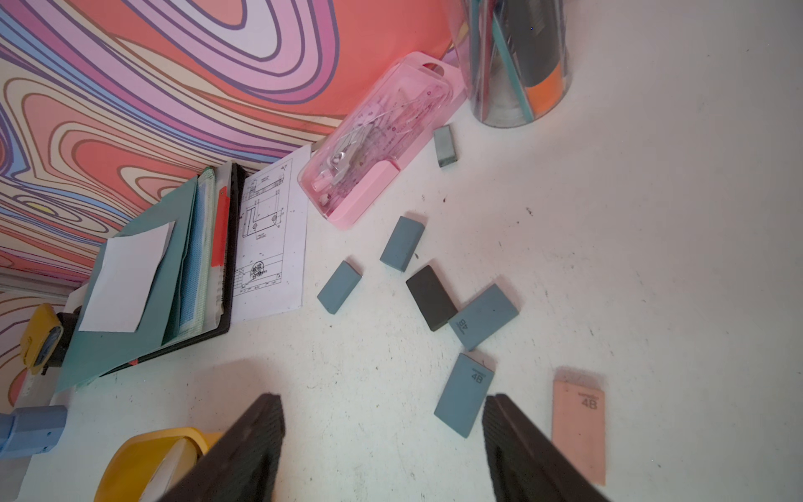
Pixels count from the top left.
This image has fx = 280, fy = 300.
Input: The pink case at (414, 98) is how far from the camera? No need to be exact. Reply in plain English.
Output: 0.31 m or so.
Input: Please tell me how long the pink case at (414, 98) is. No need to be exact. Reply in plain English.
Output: 0.21 m end to end.
